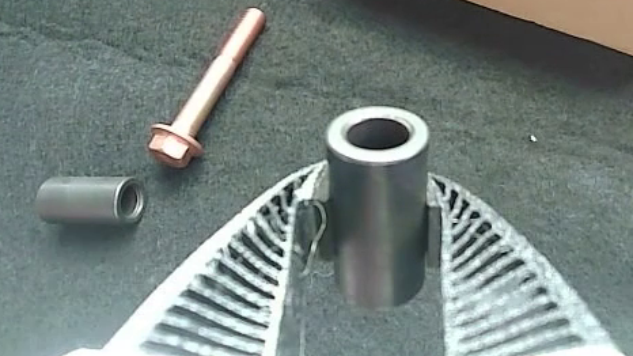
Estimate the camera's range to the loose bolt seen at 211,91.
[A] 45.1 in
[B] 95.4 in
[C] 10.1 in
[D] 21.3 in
[C] 10.1 in
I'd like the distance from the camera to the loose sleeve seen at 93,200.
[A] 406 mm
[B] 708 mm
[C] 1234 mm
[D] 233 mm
[D] 233 mm
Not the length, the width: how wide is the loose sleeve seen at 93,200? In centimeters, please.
1.8 cm.
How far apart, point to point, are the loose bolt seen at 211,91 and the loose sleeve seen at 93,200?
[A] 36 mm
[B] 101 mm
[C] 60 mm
[C] 60 mm
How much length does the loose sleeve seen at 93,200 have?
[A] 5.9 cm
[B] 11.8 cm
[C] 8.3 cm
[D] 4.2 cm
[D] 4.2 cm
